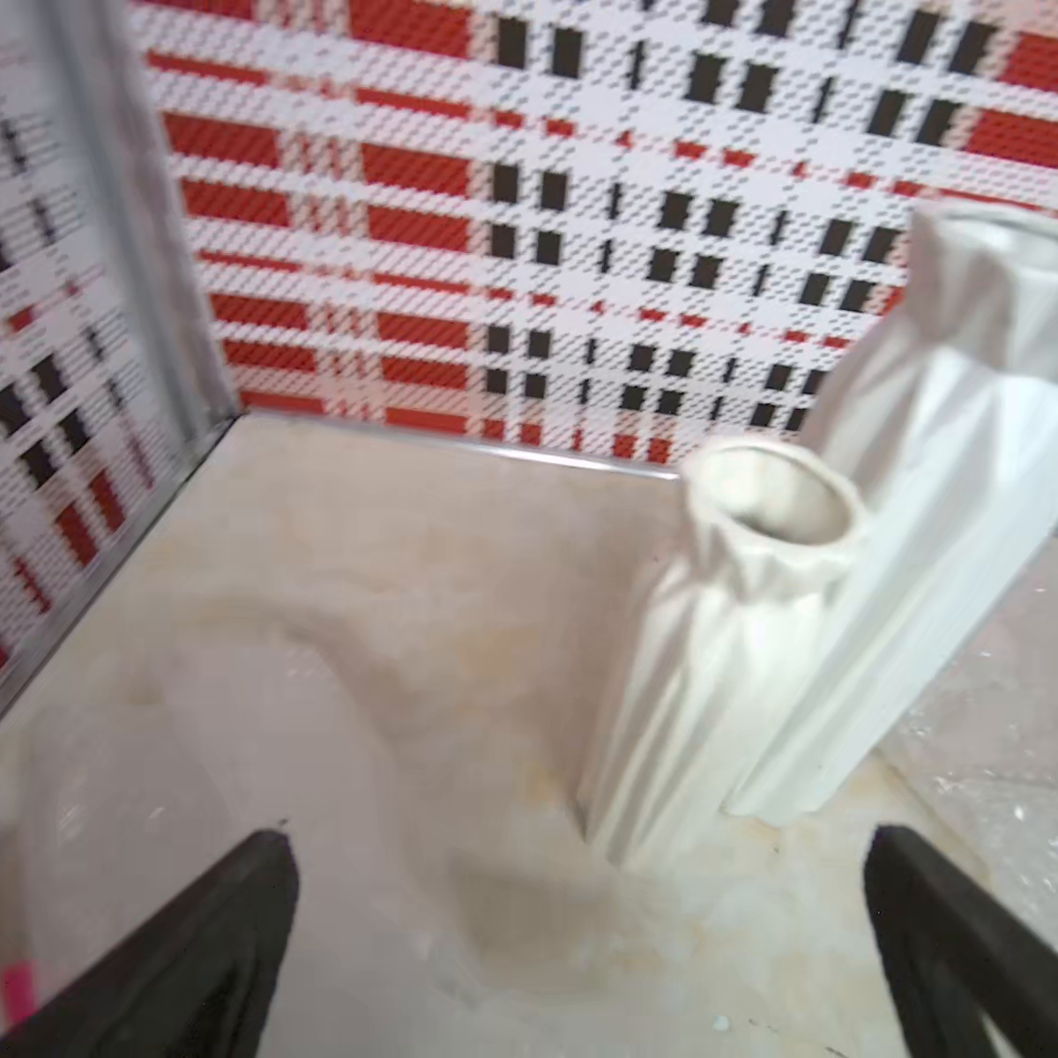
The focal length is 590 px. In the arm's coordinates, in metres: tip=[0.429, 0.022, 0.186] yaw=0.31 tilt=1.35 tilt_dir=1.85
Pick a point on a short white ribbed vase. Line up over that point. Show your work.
Short white ribbed vase: at (723, 644)
Spot straight below the gripper: below the picture
Gap right in the picture ≈ 0.043 m
Gap up in the picture ≈ 0.062 m
Picture right, in the arm's axes = (cos(yaw), sin(yaw)) = (cos(0.31), sin(0.31)) = (0.952, 0.305)
Picture up, in the arm's axes = (-sin(yaw), cos(yaw)) = (-0.305, 0.952)
Move = gap right × picture right + gap up × picture up = 0.043 × (0.952, 0.305) + 0.062 × (-0.305, 0.952) = (0.022, 0.072) m
Goal = tip + move = (0.429, 0.022) + (0.022, 0.072) = (0.451, 0.094) m
Length of the move = √(0.022² + 0.072²) = 0.075 m
Lined up before the move (within 0.02 m)? 0.075 ≥ 0.02, so no
